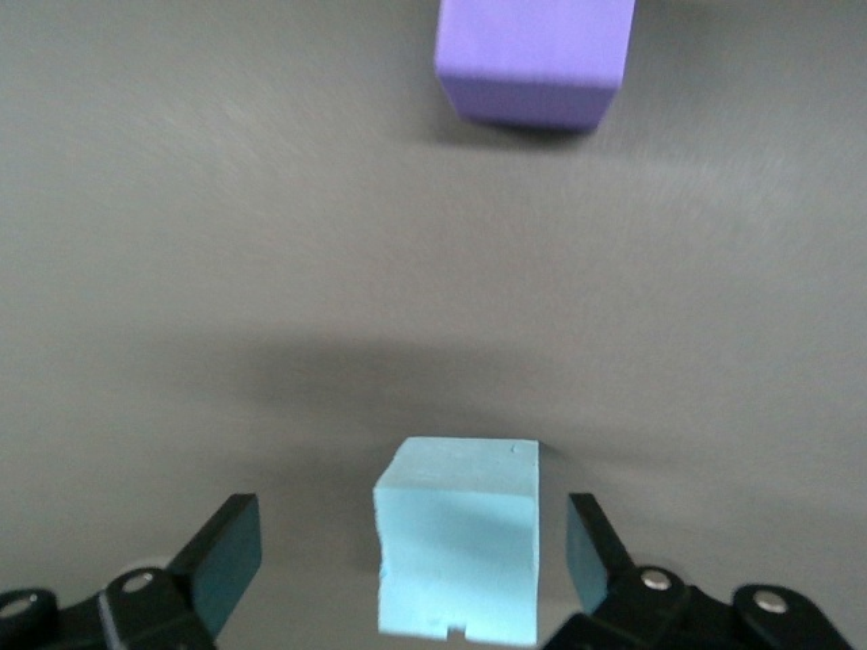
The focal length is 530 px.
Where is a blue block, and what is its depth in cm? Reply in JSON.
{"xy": [461, 539], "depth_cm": 18.3}
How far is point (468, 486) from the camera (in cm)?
18.5
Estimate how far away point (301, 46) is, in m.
0.24
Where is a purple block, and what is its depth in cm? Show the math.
Position in the image: (537, 54)
Edge pixels: (435, 66), (625, 66)
Span in pixels = 625 − 435 = 190 px
Real span ≈ 6.2 cm
Distance from the camera = focal length × real span / span in pixels = 530 × 6.2 / 190 = 17.3 cm
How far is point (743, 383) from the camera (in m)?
0.23
